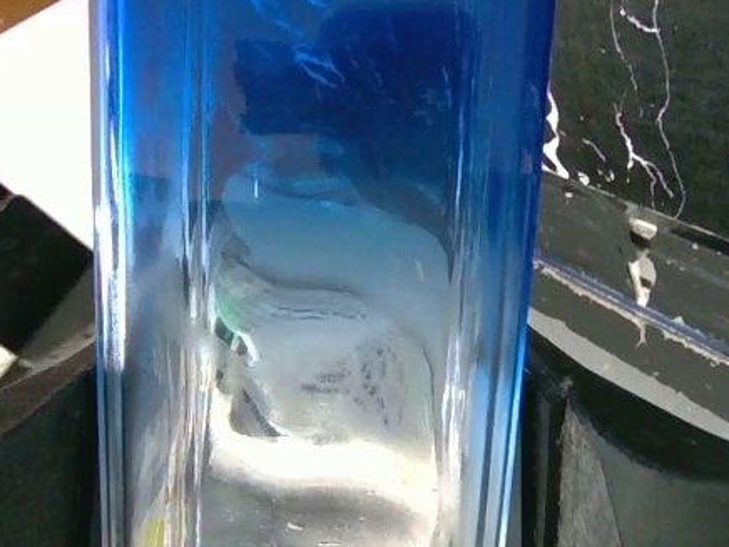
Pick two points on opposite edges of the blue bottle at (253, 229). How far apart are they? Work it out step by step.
Real size ≈ 5.6 cm
Opposite edges: (97, 229), (534, 229)
Apparent size = 534 - 97 = 437 px
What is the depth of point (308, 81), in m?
0.088
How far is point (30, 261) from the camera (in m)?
0.272
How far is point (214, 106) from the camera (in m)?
0.089
